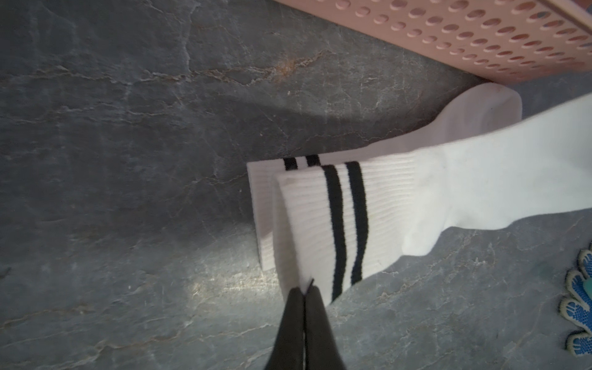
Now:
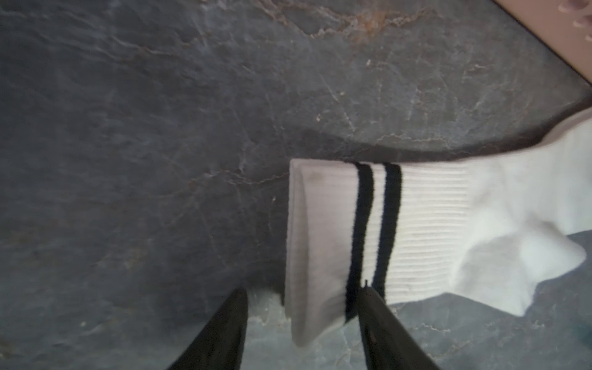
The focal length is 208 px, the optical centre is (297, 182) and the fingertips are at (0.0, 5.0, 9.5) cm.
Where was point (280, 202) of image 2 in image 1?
[245, 192]
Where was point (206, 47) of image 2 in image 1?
[182, 105]
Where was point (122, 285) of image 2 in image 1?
[150, 259]
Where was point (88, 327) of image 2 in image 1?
[132, 289]
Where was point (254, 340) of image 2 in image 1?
[243, 289]
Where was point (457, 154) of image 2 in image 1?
[369, 140]
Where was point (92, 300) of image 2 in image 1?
[133, 271]
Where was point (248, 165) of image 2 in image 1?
[219, 171]
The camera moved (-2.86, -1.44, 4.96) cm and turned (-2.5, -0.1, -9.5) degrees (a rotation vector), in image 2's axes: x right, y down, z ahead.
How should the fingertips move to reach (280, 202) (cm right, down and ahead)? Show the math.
Same point in image 1: (245, 192)
Lens distortion: small
Without the rotation = (245, 192) rotated by (2.5, 0.1, 9.5) degrees = (245, 174)
Parallax in x = 245 - 280 = -35 px
Pixels from centre = 245 - 297 = -52 px
Depth = (focal length * move right - pixels from centre * move ahead) / parallax = (208 * (-2.86) - (-52) * 4.96) / (-35) = (-594.88 - (-257.92)) / (-35) = -336.96 / (-35) = 9.6 cm
Right of the camera = (x - centre x) * depth / focal length = (280 - 297) * 9.6 / 208 = -0.8 cm
Down from the camera = (y - centre y) * depth / focal length = (202 - 182) * 9.6 / 208 = 0.9 cm
Offset = (right, down, depth) - fingertips = (-0.8, 0.9, 9.6) - (0.0, 5.0, 9.5) = (-0.8, -4.1, 0.1) cm
Between the fingers? no
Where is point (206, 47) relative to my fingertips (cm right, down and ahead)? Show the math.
Same point in image 1: (182, 105)
Lens distortion: small
Without the rotation = (182, 105) rotated by (2.5, 0.1, 9.5) degrees = (196, 76)
Parallax in y = 76 - 47 = 29 px
Pixels from centre = 76 - 182 = -106 px
Depth = (focal length * move down - pixels from centre * move ahead) / parallax = (208 * (-1.44) - (-106) * 4.96) / 29 = (-299.52 - (-525.76)) / 29 = 226.24 / 29 = 7.8 cm
Right of the camera: about -3.4 cm
Down from the camera: about -4.8 cm
Offset = (right, down, depth) - fingertips = (-3.4, -4.8, 7.8) - (0.0, 5.0, 9.5) = (-3.4, -9.8, -1.7) cm
Between the fingers? no
